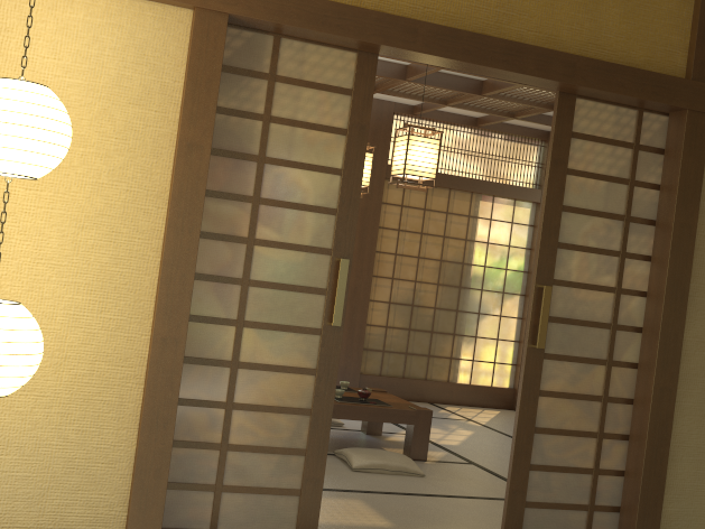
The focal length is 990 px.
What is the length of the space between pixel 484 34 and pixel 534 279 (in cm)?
118

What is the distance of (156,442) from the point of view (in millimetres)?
4039

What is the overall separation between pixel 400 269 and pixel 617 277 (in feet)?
17.4

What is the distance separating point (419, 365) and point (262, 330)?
6097 millimetres

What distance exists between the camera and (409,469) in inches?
248

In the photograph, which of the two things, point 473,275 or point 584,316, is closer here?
point 584,316

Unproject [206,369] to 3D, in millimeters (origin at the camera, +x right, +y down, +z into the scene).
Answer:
(-629, 452, 4283)

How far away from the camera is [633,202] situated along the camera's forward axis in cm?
497

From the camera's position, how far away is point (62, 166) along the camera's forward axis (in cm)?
393

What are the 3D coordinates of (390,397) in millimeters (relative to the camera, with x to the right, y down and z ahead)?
(284, 993, 7449)

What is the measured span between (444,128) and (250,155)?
20.4 ft

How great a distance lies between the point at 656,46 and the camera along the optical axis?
15.8ft

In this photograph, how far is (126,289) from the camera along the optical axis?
4028 millimetres

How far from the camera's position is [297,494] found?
443cm

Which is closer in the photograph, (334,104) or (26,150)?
(26,150)

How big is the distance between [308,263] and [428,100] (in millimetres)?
5167

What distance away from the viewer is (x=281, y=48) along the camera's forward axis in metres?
4.34

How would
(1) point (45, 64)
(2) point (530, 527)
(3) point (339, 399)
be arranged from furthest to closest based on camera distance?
(3) point (339, 399), (2) point (530, 527), (1) point (45, 64)

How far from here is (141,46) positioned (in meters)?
4.01

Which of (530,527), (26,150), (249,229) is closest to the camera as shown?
(26,150)

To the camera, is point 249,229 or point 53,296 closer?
point 53,296

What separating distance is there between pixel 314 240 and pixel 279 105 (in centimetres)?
61

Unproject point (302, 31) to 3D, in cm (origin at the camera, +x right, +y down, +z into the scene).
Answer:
(-22, -99, 423)
